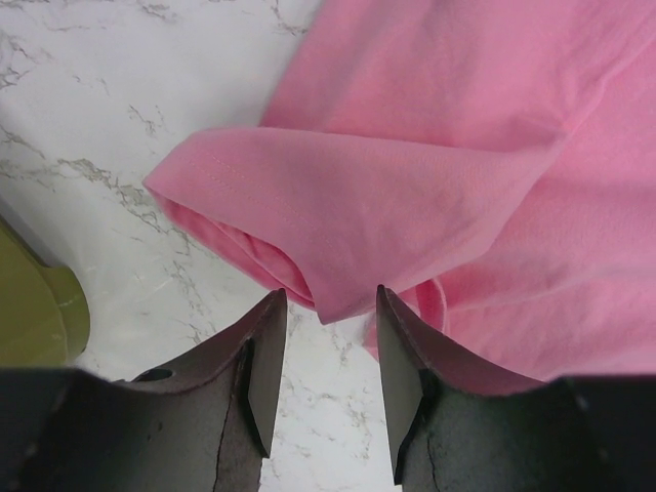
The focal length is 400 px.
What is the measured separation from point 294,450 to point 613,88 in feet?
0.867

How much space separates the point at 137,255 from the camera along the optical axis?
0.241m

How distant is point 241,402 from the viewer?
7.7cm

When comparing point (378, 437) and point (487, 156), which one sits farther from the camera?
point (378, 437)

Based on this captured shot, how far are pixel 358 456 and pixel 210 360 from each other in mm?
208

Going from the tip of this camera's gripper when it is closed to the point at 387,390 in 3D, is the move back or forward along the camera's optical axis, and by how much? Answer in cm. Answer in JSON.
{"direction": "back", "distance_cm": 3.2}

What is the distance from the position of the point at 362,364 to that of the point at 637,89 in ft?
0.604

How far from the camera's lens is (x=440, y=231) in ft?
0.503

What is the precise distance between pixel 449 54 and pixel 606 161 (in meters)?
0.085

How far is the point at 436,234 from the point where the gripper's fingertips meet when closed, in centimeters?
4.7

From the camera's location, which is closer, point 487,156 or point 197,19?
point 487,156

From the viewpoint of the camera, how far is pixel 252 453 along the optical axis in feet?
0.288

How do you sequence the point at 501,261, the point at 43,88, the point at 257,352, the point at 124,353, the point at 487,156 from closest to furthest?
the point at 257,352 < the point at 487,156 < the point at 501,261 < the point at 43,88 < the point at 124,353

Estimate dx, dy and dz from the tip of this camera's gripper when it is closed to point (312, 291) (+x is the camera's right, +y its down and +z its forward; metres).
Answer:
(-0.008, 0.000, 0.023)

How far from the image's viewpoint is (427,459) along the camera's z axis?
6.8cm

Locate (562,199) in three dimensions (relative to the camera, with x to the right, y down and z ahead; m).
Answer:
(0.101, -0.021, 0.176)

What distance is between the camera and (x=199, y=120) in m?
0.206

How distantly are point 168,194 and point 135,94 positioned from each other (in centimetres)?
8.6

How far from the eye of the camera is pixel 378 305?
0.137 metres

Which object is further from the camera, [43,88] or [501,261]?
[43,88]

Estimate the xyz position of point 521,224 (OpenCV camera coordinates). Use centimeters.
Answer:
(8.0, -1.0, 17.1)

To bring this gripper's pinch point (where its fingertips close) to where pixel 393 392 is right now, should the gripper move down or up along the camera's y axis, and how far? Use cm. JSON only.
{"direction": "down", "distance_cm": 1.9}

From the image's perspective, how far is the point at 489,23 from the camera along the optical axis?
0.157 m

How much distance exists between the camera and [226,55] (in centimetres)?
19.3

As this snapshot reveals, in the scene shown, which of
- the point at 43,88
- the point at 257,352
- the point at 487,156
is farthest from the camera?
the point at 43,88

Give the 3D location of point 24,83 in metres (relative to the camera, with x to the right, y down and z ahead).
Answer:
(-0.172, -0.091, 0.221)

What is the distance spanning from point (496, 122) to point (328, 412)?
0.188m
